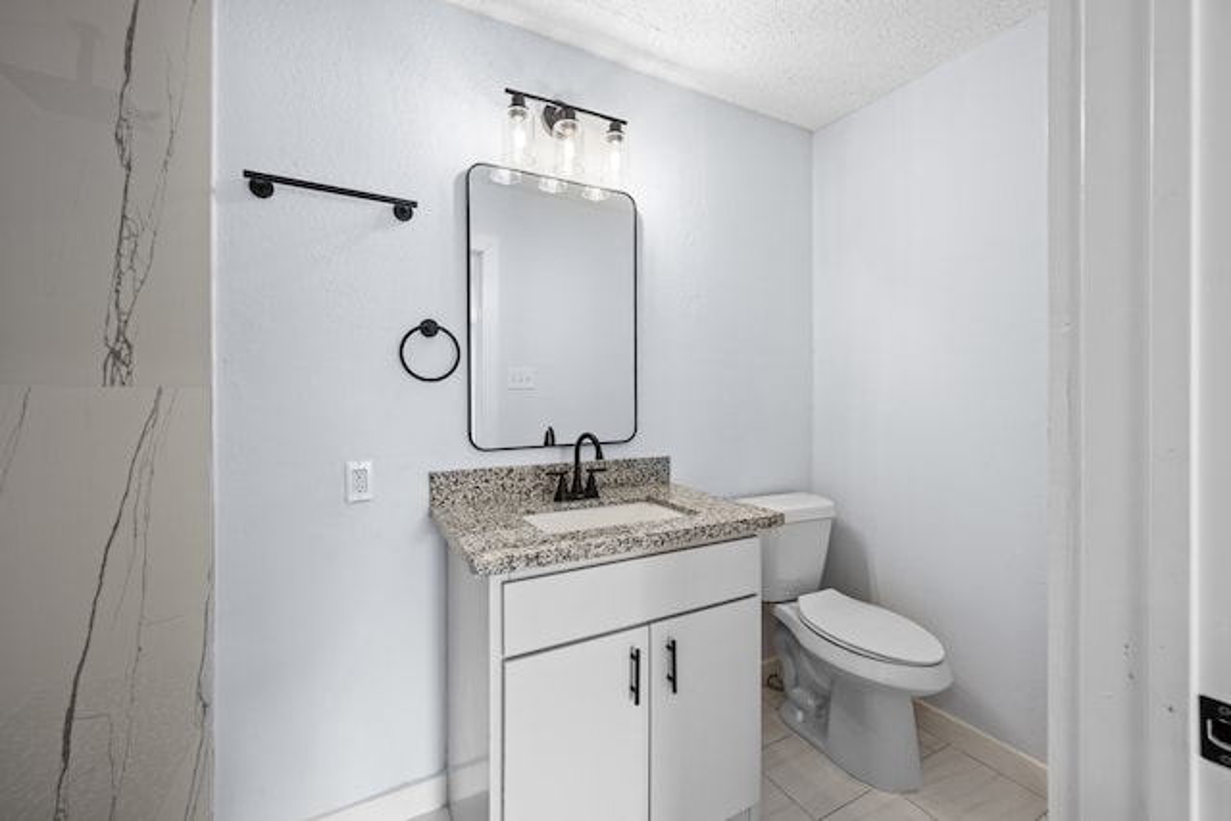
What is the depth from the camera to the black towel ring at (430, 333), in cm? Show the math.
Opposite edges: (429, 317), (429, 383)
True span across the view ~ 19.3 cm
Apparent span = 383 - 317 = 66 px
Focal length ~ 540 px
Depth = focal length * true span / apparent span = 540 * 19.3 / 66 = 157.9 cm
